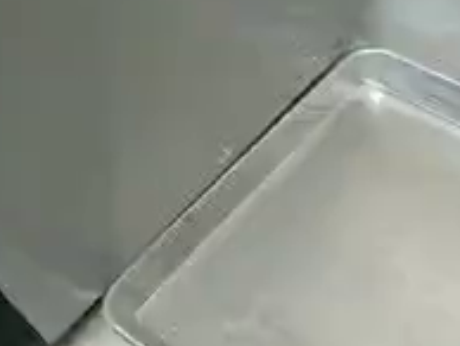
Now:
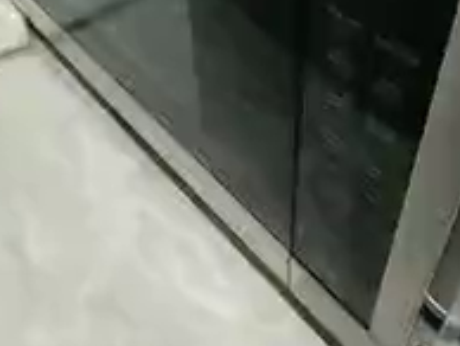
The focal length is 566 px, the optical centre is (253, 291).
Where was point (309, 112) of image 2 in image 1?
out of view
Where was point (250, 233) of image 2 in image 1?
out of view
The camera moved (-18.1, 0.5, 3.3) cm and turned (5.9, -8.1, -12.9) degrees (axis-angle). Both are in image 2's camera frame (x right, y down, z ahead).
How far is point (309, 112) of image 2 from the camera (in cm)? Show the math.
In image 1: out of view, so can't triangulate
Depth: about 23.4 cm
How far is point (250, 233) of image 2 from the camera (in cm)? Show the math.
In image 1: out of view, so can't triangulate
Depth: about 36.1 cm
